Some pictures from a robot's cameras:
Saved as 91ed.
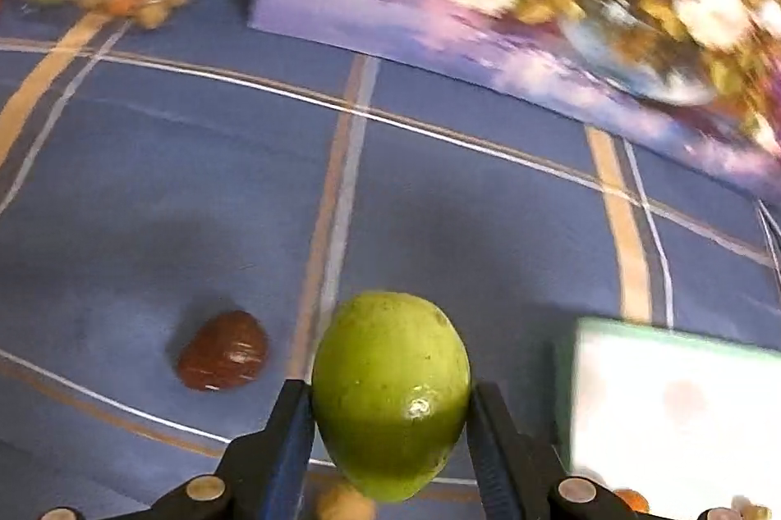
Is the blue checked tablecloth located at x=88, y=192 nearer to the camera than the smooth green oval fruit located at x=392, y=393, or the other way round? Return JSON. {"result": "smooth green oval fruit"}
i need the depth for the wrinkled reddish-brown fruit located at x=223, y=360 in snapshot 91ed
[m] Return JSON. {"result_m": 0.212}
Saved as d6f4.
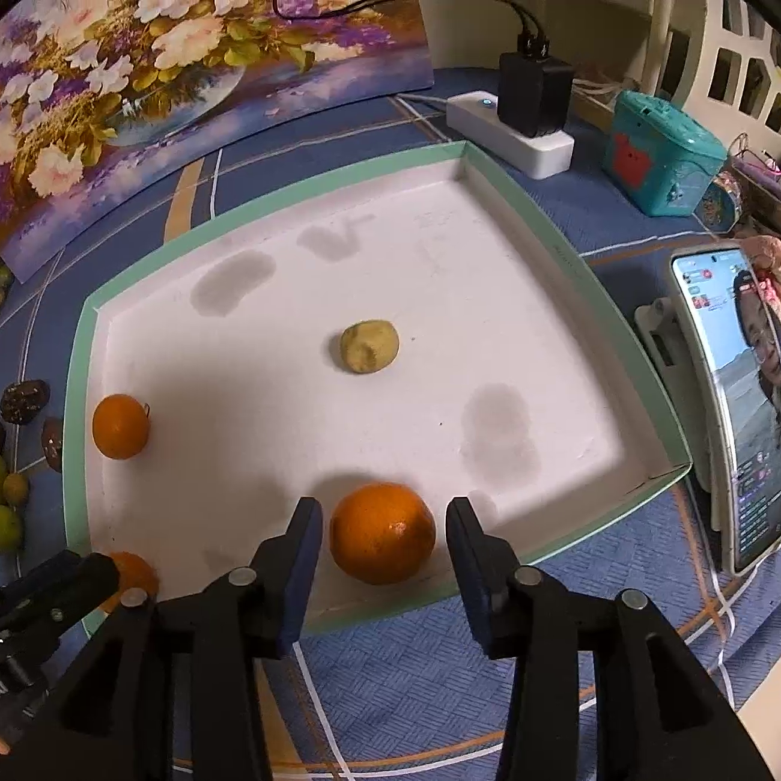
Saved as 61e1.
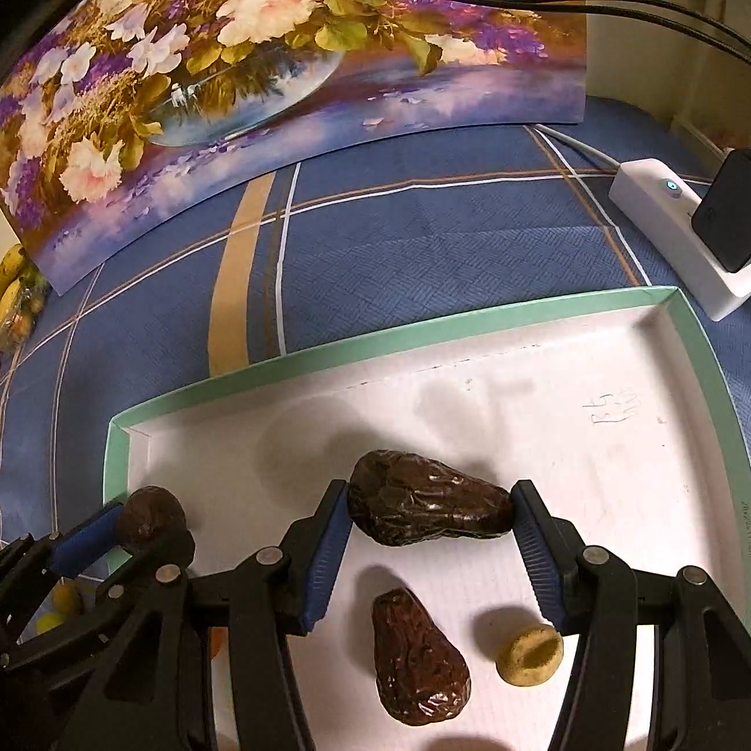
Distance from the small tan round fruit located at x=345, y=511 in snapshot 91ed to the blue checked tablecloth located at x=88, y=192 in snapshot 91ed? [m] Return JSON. {"result_m": 0.217}
